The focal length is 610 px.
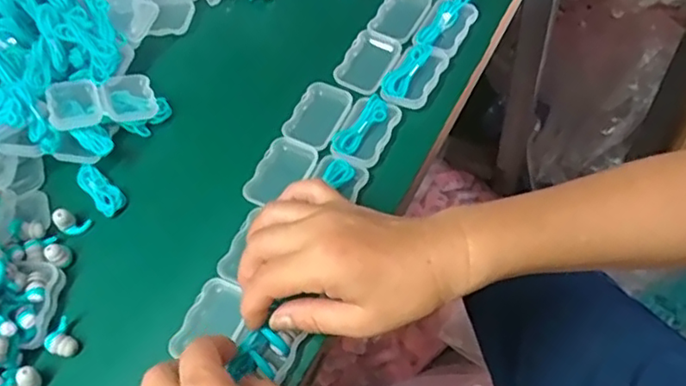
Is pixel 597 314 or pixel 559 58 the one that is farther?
pixel 559 58

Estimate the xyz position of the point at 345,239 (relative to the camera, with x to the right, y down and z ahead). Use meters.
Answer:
(0.001, 0.025, 0.325)

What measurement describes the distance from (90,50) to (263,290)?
0.269 meters

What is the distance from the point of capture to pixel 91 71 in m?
0.484

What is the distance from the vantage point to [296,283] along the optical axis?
326 millimetres

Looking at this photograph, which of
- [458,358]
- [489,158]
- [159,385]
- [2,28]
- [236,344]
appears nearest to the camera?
[159,385]

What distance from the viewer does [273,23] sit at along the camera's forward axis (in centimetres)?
55.7

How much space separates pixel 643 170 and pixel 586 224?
0.053m

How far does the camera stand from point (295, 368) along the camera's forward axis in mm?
365

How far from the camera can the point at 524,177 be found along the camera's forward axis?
44.65 inches

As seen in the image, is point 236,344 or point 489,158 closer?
point 236,344

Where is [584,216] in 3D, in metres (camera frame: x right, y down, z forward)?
(0.133, 0.013, 0.335)

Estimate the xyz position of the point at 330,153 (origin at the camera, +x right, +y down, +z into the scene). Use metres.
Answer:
(-0.009, -0.028, 0.438)

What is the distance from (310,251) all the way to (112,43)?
10.93 inches

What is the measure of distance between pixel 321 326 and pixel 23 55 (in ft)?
1.068

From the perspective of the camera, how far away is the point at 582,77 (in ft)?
3.467

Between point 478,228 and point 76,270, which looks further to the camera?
point 76,270

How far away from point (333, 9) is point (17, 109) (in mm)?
276

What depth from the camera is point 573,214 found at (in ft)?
1.103

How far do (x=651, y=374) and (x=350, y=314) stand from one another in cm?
29.4

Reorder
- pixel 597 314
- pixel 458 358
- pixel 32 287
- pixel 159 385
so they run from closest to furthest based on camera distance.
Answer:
pixel 159 385
pixel 32 287
pixel 597 314
pixel 458 358

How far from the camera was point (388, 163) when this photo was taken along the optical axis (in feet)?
1.452

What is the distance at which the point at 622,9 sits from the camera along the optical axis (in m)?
0.818
